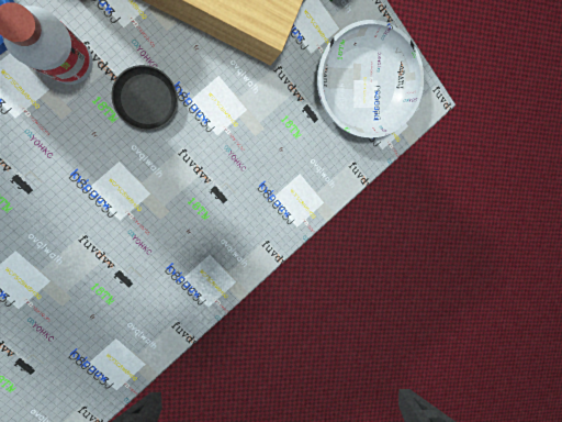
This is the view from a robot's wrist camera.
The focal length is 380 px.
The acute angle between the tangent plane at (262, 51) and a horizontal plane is 90°.
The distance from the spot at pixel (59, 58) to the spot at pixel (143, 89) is 4.2 in.
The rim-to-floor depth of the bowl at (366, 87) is 1.2 in.
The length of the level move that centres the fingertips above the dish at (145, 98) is 6.9 in.
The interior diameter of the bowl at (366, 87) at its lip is 5.2 in.
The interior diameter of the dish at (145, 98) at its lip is 2.8 in.
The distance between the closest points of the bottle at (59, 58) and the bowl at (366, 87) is 10.3 in.
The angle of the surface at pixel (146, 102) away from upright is 90°.
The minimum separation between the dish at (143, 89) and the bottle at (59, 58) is 1.2 in.
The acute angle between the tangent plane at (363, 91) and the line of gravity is 90°.
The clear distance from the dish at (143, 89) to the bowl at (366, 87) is 6.7 in.
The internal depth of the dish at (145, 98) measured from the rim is 0.4 in.
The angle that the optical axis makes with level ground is 75°.
